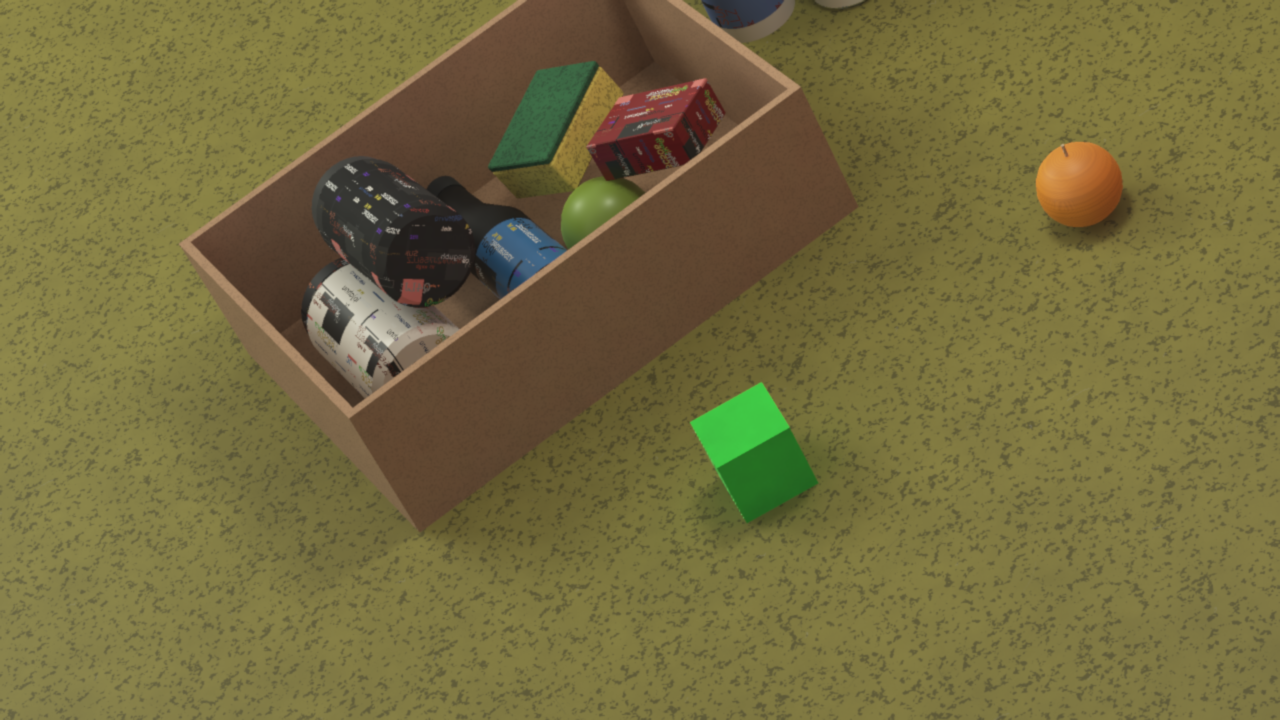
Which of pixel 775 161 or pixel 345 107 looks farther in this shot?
pixel 345 107

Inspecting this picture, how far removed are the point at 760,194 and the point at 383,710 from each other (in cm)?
46.4

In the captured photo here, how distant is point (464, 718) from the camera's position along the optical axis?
268.4 centimetres

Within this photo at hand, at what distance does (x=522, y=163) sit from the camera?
2.942 metres

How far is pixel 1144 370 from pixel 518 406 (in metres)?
0.456

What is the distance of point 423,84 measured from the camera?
9.942 feet

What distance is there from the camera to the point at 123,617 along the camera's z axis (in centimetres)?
290.0

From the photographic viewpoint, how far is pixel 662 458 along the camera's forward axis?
9.165 ft

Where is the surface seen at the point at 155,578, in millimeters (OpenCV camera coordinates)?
(-355, 160, 2917)

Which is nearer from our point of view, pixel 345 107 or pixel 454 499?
pixel 454 499

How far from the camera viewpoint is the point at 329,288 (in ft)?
9.643

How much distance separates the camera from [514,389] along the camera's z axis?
2824 millimetres

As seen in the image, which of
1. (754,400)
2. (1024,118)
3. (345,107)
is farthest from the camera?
(345,107)

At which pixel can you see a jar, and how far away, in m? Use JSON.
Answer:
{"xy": [393, 231], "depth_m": 2.827}

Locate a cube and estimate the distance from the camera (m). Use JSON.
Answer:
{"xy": [754, 452], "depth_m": 2.680}

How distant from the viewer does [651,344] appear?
9.408ft

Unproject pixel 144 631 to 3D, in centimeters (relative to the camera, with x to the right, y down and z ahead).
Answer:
(-35.8, 19.6, 287.9)

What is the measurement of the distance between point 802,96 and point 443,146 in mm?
352

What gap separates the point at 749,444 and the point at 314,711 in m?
0.357
